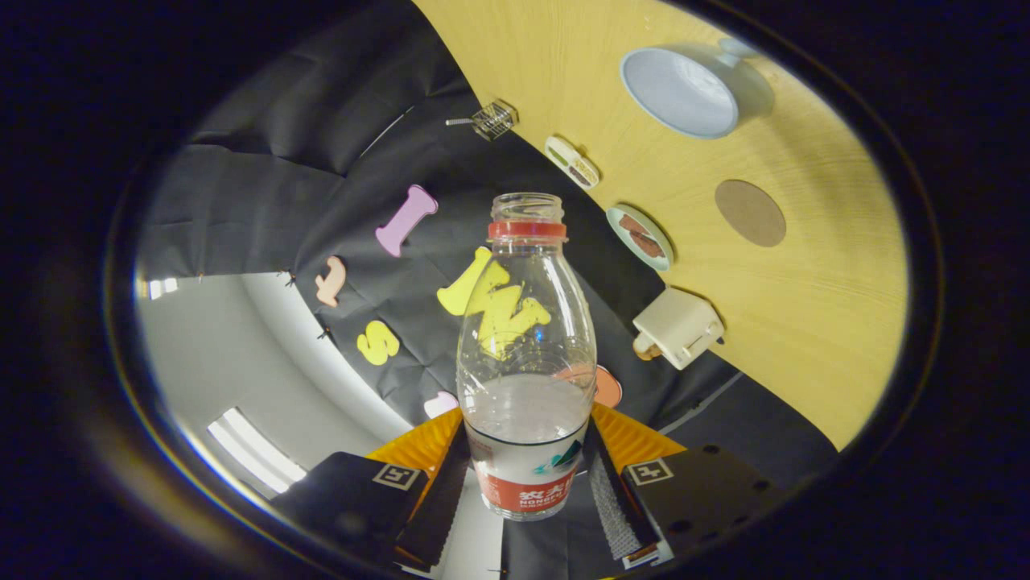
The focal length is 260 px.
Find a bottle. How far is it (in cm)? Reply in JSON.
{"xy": [527, 345], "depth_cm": 9.3}
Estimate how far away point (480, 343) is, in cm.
9.7
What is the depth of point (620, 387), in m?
0.842
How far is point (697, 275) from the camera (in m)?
0.470
